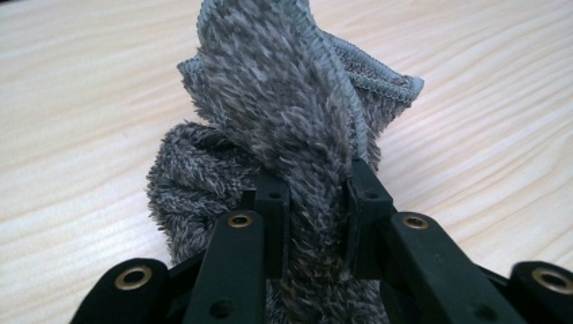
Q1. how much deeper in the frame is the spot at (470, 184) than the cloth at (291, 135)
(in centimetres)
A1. 7.9

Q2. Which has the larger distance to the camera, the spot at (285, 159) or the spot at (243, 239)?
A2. spot at (285, 159)

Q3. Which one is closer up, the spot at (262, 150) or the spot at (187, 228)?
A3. spot at (262, 150)

